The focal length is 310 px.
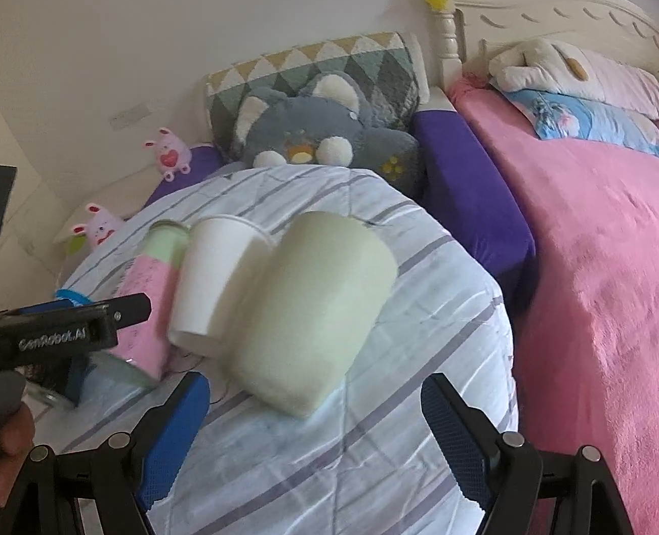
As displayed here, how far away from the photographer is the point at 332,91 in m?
0.75

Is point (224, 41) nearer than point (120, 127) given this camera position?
Yes

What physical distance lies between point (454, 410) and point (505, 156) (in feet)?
2.18

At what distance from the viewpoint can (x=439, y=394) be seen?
9.5cm

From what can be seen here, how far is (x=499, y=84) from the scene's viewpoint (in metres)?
0.69

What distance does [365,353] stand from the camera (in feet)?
0.63

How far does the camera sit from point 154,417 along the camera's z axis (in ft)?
0.25

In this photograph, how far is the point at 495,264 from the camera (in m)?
0.45

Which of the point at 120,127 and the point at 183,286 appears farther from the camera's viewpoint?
the point at 120,127

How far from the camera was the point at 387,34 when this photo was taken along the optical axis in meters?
0.77

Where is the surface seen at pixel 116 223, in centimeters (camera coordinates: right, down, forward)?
(-47.6, -11.1, 58.2)

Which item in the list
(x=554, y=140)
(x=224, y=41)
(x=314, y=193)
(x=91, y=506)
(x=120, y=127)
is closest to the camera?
(x=91, y=506)

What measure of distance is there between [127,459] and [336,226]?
14.6 cm

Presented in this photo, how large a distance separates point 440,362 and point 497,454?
117 mm

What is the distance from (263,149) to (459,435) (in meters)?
0.84

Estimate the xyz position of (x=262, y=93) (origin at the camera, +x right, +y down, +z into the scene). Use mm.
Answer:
(-185, -512, 798)

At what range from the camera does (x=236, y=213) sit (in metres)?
0.34

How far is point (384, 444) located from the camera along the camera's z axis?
5.91 inches

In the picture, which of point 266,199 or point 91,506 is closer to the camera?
point 91,506

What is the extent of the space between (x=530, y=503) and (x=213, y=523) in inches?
6.84

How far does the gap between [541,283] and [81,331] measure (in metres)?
0.57

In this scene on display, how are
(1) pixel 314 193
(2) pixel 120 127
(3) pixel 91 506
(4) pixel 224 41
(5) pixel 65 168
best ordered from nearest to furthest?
1. (3) pixel 91 506
2. (1) pixel 314 193
3. (4) pixel 224 41
4. (2) pixel 120 127
5. (5) pixel 65 168

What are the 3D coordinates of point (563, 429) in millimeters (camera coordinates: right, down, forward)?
(336, 216, 303)
